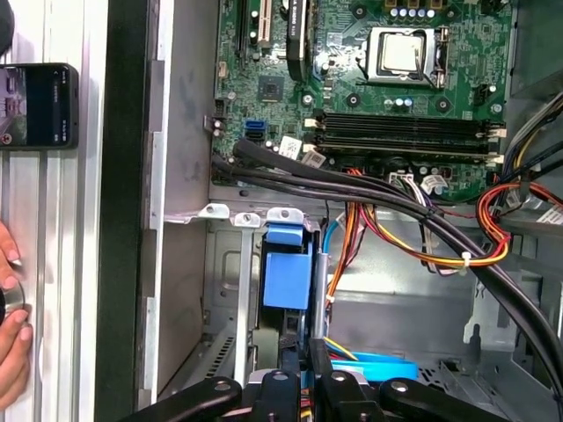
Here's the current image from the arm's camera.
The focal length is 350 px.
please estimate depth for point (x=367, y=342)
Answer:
About 13 inches
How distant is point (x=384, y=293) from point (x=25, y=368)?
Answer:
About 14 inches
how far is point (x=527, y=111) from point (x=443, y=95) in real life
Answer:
About 3 inches
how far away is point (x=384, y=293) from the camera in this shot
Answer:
About 12 inches
